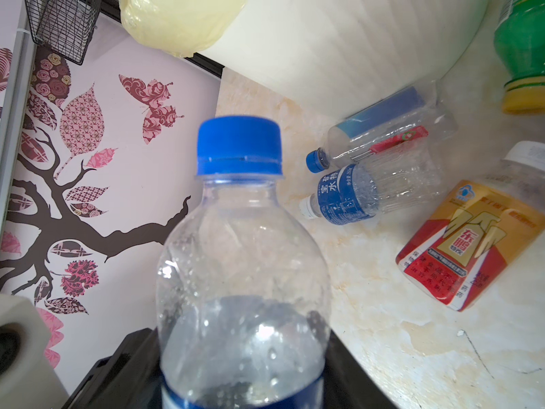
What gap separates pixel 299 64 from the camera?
8.25 inches

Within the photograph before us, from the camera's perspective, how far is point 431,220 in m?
0.228

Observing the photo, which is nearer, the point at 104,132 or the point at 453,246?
the point at 453,246

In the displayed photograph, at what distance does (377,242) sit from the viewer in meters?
0.305

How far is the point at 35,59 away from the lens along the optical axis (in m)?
0.426

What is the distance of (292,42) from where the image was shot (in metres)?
0.183

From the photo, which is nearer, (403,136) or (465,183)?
(465,183)

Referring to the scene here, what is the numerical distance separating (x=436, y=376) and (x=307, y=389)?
26.4cm

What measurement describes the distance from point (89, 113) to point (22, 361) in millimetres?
605

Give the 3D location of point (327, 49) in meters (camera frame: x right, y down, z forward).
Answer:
(0.045, -0.123, 0.197)

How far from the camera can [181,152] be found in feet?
2.209

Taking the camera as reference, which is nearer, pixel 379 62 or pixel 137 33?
pixel 137 33

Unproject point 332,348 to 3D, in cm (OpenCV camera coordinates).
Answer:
(1.8, 4.1, 7.6)

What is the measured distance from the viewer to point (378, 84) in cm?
25.3

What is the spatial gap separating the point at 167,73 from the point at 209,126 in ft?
2.336

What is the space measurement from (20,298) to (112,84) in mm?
631

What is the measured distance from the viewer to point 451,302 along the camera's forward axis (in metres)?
0.208

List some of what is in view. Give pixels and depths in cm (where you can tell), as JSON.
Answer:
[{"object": "cream ribbed bin", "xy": [348, 46], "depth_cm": 19.9}, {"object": "clear plastic bottle", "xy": [238, 247]}]
